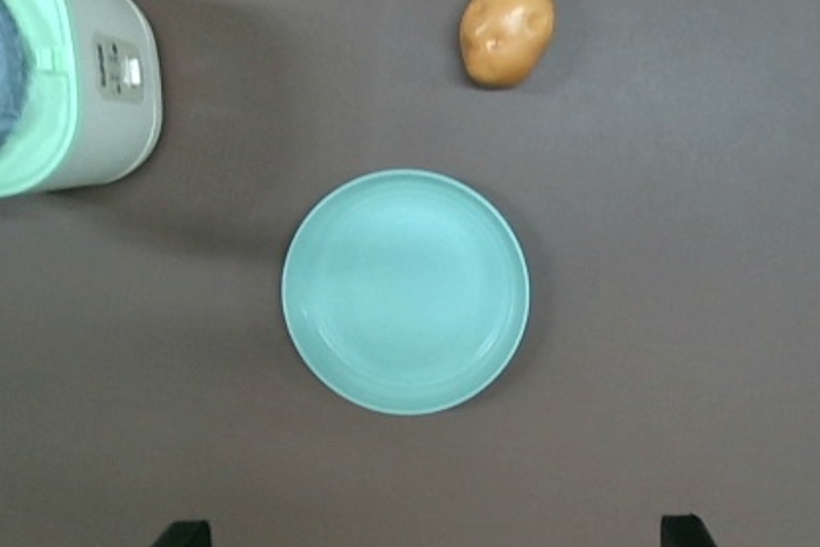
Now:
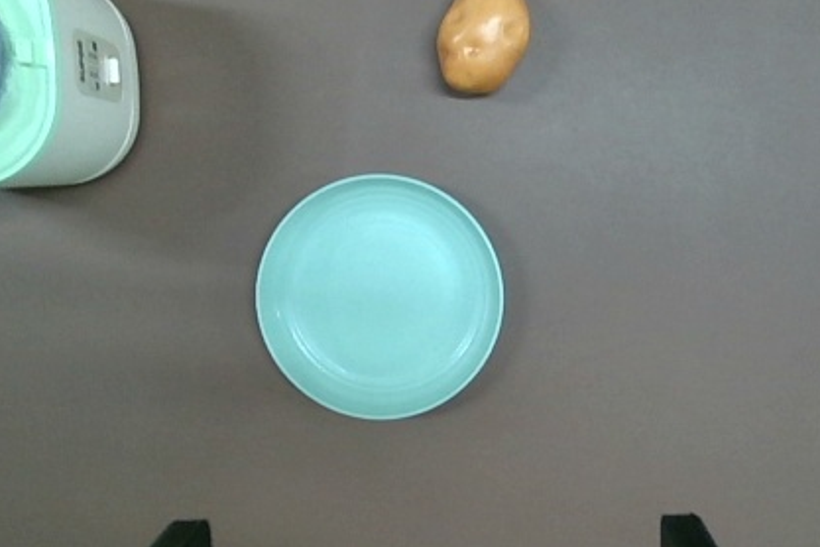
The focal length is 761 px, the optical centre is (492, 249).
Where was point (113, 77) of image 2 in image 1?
[134, 79]
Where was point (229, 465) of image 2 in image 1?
[259, 458]
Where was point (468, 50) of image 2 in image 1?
[491, 42]
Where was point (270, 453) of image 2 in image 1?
[299, 447]
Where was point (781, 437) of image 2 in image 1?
[812, 431]
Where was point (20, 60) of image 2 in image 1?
[41, 68]
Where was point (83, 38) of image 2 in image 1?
[103, 41]
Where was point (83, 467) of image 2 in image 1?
[117, 460]
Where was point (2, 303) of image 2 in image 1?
[34, 302]
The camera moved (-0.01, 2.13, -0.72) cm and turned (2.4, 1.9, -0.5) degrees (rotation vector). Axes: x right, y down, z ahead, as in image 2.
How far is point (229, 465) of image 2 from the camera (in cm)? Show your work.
Same point in image 1: (259, 458)
Lens distortion: small
Without the rotation = (259, 458) rotated by (-2.4, -1.9, 0.5) degrees = (226, 493)
Shift in y = 493 - 465 = 28 px
Pixels from centre = 493 - 249 = 244 px
Depth = (focal length * move down - pixels from centre * move ahead) / shift = (761 * 2.13 - 244 * (-0.72)) / 28 = (1620.93 - (-175.68)) / 28 = 1796.61 / 28 = 64.2 cm
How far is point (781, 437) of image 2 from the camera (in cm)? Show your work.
Same point in image 1: (812, 431)
Lens distortion: small
Without the rotation = (812, 431) rotated by (-2.4, -1.9, 0.5) degrees = (784, 465)
Shift in y = 465 - 437 = 28 px
Pixels from centre = 465 - 249 = 216 px
Depth = (focal length * move down - pixels from centre * move ahead) / shift = (761 * 2.13 - 216 * (-0.72)) / 28 = (1620.93 - (-155.52)) / 28 = 1776.45 / 28 = 63.4 cm
